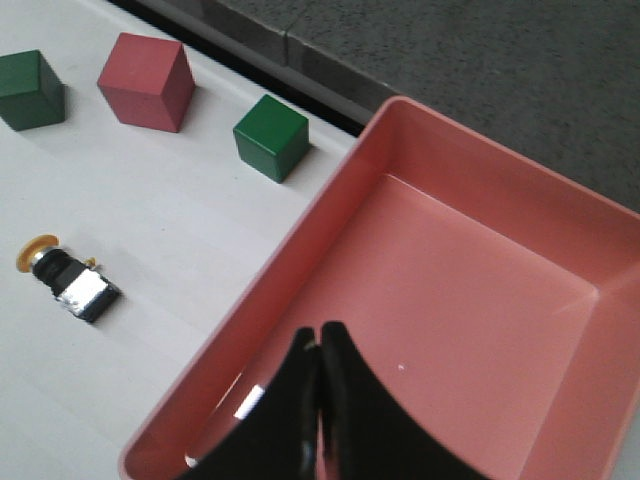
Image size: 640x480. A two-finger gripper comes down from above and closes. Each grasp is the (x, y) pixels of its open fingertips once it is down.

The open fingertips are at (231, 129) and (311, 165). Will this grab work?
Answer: Yes

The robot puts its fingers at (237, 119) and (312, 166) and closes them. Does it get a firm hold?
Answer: Yes

